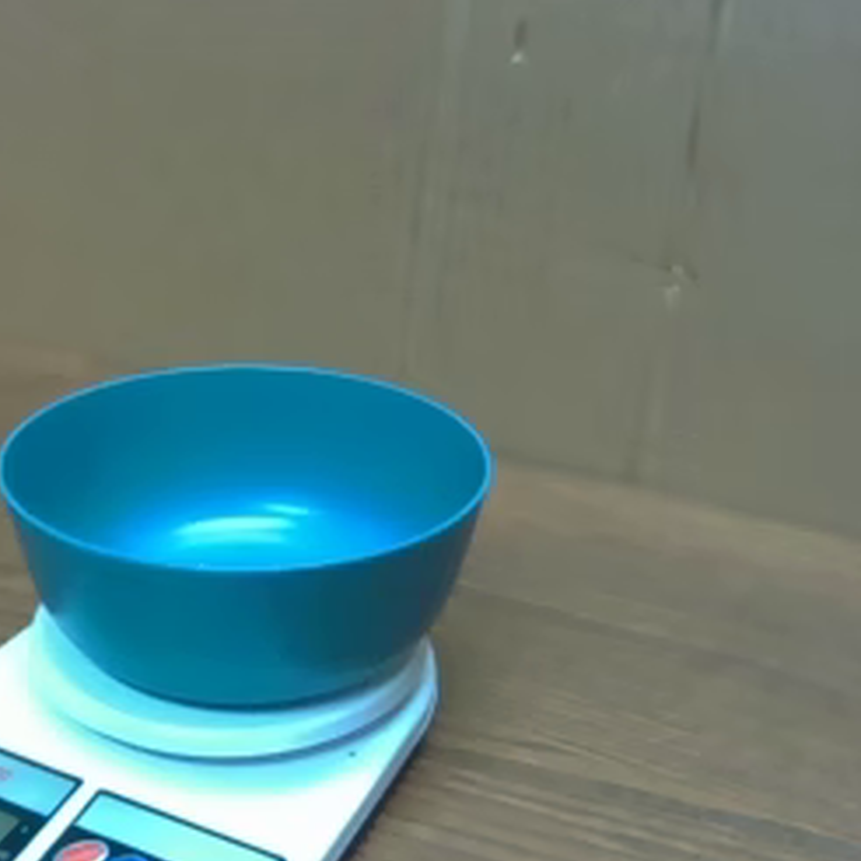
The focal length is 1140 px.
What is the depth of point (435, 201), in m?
0.640
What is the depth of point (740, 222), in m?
0.570
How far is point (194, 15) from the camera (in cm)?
66.7
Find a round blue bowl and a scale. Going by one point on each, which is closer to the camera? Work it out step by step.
Round blue bowl: pixel (243, 498), depth ≈ 46.9 cm
Scale: pixel (89, 831), depth ≈ 33.8 cm
Comparison: 33.8 < 46.9
Closer: scale
